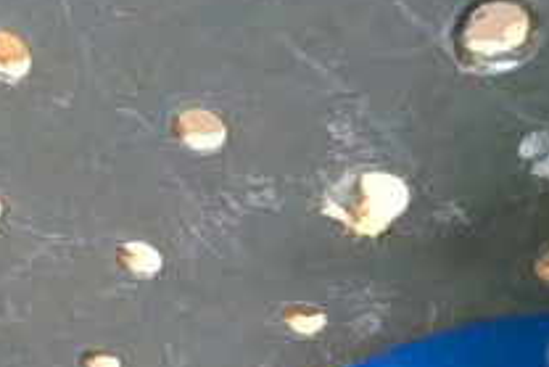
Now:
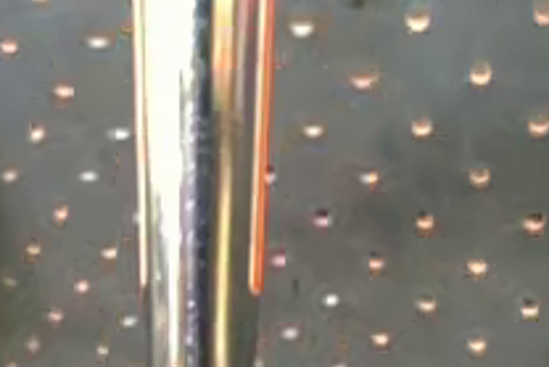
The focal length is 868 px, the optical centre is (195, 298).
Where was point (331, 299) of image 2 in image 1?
out of view
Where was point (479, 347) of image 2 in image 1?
out of view
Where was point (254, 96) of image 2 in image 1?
moved
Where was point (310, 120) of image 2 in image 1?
out of view
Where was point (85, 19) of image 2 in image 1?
out of view
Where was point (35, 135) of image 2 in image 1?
out of view
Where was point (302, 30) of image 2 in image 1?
out of view
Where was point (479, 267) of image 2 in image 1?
out of view
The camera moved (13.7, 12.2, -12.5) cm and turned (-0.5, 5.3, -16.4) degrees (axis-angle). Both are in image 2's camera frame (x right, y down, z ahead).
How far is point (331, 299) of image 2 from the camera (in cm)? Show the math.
Same point in image 1: out of view, so can't triangulate
Estimated depth ≈ 24.3 cm
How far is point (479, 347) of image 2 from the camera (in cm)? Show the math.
Same point in image 1: out of view, so can't triangulate
Estimated depth ≈ 23.7 cm
